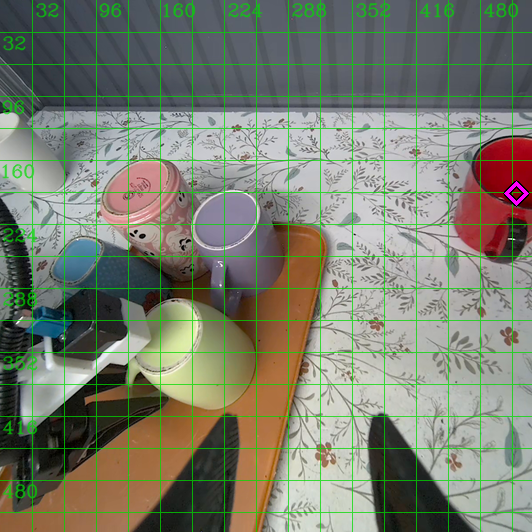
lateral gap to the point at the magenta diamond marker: 24.7 centimeters to the right.
